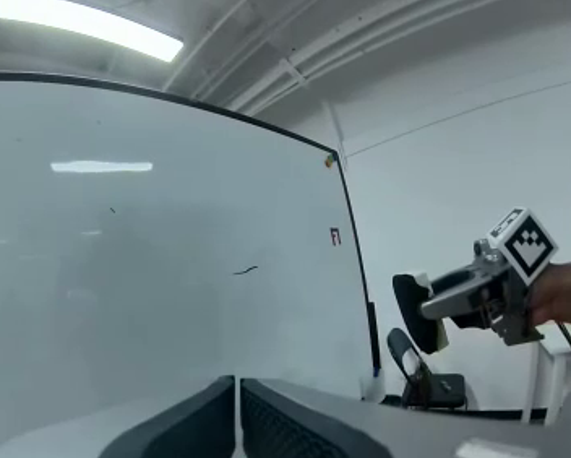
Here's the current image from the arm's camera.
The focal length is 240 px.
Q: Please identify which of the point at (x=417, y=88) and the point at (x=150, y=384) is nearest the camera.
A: the point at (x=150, y=384)
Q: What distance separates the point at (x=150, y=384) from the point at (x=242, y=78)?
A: around 10 ft
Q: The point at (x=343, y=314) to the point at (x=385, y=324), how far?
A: around 5 ft
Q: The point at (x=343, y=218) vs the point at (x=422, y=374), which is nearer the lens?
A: the point at (x=343, y=218)
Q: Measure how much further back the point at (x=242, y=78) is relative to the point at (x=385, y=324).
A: around 2 ft
